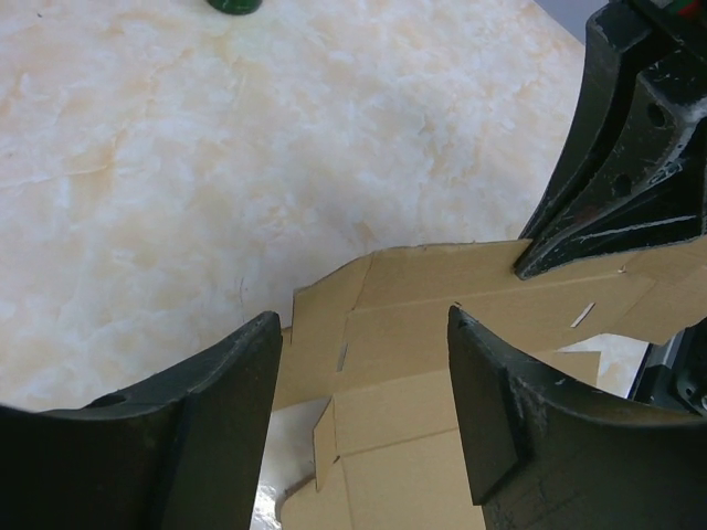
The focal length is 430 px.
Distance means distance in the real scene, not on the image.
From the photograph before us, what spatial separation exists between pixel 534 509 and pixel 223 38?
0.429 meters

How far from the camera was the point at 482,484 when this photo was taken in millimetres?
103

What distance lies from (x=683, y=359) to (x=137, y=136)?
1.726 feet

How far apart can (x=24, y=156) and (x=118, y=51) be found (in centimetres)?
11.8

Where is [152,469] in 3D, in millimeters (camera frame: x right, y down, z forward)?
(-30, 29, 61)

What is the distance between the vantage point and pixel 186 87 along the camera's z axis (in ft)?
1.179

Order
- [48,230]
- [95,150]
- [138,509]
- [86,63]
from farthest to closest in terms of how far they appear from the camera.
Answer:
[86,63], [95,150], [48,230], [138,509]

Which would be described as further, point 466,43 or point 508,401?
point 466,43

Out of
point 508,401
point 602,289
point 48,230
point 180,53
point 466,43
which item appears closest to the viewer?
point 508,401

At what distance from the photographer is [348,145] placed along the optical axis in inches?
15.31

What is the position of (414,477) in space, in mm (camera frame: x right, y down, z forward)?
(40, 152, 308)

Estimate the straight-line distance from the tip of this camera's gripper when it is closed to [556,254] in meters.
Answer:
0.104

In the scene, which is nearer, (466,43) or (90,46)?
(90,46)

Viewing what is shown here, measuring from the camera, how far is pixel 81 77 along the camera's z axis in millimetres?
335

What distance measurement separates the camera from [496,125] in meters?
0.454

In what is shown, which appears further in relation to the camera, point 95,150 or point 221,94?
point 221,94

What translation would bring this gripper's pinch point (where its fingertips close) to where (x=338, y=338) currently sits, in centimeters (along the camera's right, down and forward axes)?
(-1.2, 1.9, 7.7)

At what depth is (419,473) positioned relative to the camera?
309 mm

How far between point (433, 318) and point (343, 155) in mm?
201

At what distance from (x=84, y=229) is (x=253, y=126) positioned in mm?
154

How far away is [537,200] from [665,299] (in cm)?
17.2

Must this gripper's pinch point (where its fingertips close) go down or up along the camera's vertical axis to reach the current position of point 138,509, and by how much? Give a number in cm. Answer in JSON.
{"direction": "down", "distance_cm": 1.7}

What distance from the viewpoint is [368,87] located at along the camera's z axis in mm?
419

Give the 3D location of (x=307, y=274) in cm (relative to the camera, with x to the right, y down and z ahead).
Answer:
(-4.0, 0.7, 33.6)

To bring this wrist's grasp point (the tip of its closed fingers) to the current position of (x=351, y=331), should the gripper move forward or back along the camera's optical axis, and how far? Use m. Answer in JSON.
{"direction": "forward", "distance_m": 0.075}

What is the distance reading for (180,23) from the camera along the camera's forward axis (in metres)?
0.379

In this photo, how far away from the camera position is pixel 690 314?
305mm
